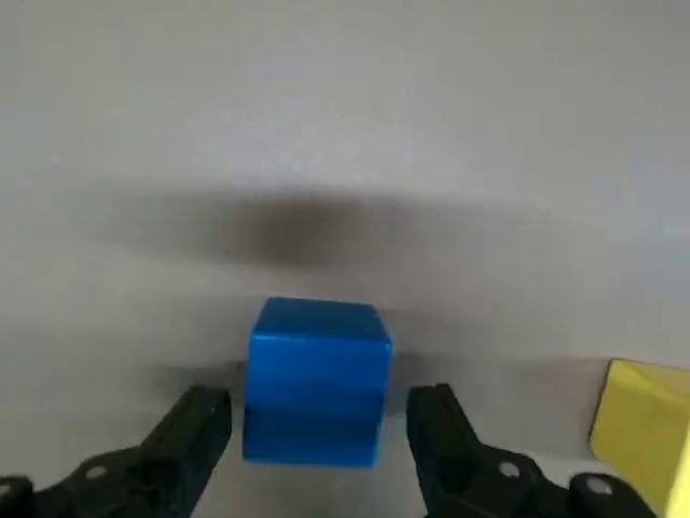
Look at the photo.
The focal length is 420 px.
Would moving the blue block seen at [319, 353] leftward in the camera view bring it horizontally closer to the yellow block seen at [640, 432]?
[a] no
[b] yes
[a]
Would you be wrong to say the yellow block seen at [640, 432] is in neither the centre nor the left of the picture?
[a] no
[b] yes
[a]
